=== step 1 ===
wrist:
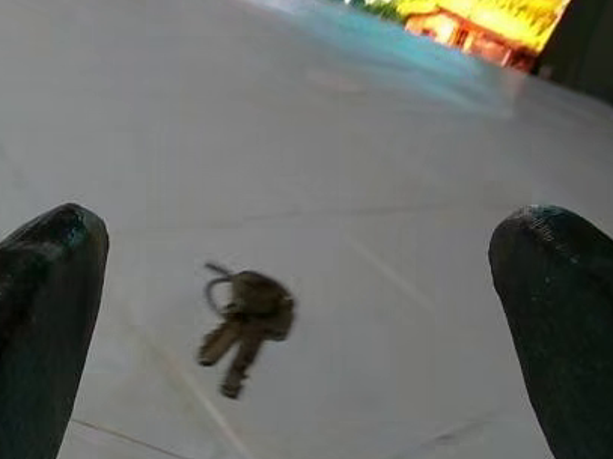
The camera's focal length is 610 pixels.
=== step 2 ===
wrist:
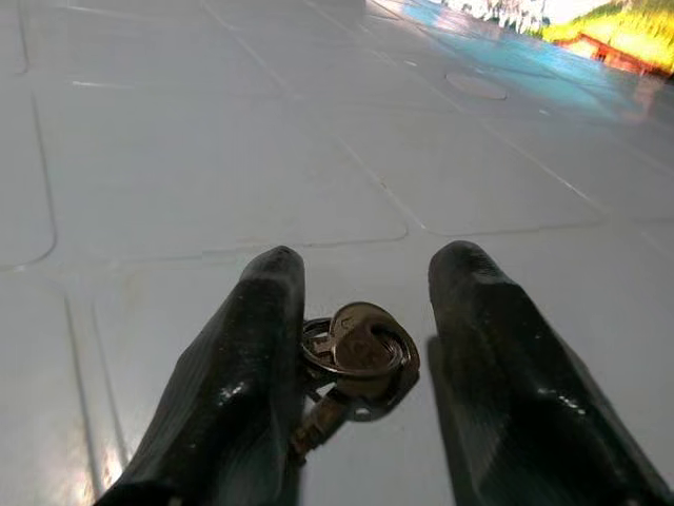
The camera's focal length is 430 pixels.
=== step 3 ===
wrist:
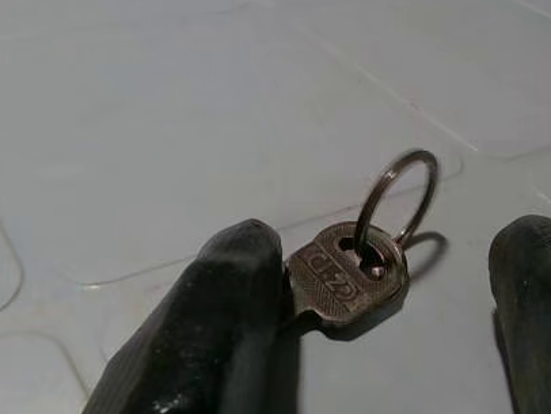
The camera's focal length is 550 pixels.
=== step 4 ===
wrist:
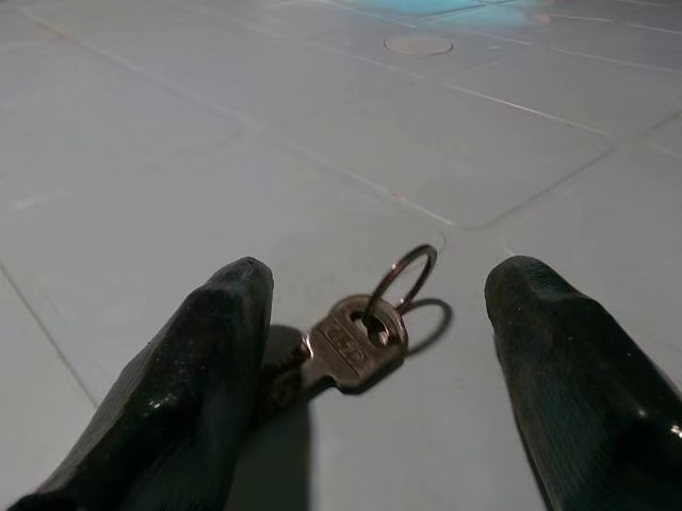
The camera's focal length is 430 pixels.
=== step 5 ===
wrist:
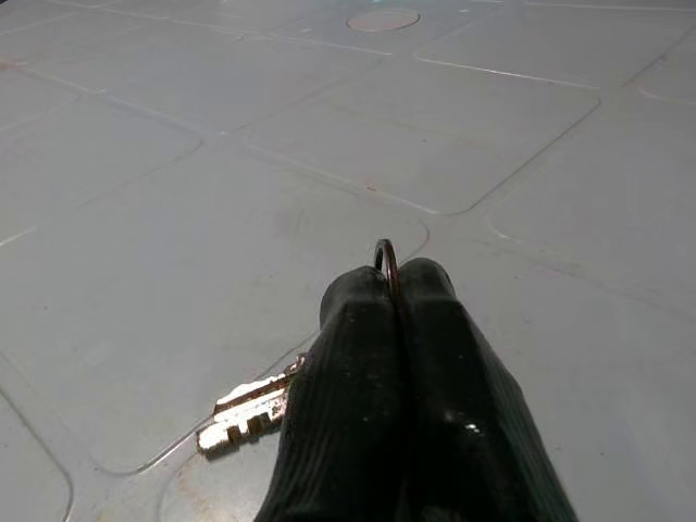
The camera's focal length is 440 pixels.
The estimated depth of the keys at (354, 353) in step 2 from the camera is 4 inches.
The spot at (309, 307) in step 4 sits 5 inches from the camera.
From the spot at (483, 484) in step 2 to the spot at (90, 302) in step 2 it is 4 inches.
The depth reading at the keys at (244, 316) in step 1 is 8 inches.
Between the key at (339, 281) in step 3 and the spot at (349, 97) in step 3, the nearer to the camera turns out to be the key at (339, 281) in step 3.
